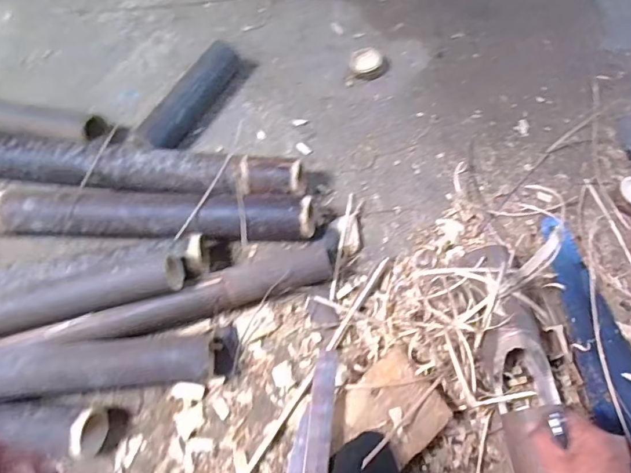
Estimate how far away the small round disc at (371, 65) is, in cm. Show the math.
Edge pixels: (349, 63), (388, 63)
Real span ≈ 7.5 cm
Apparent span = 388 - 349 = 39 px
Focal length ≈ 460 px
Depth = focal length * real span / apparent span = 460 * 7.5 / 39 = 88.5 cm
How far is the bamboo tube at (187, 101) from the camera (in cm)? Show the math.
Edge pixels: (234, 48), (147, 146)
Real span ≈ 23.1 cm
Apparent span = sqrt((234 - 147)^2 + (146 - 48)^2) = 131 px
Depth = focal length * real span / apparent span = 460 * 23.1 / 131 = 81.1 cm
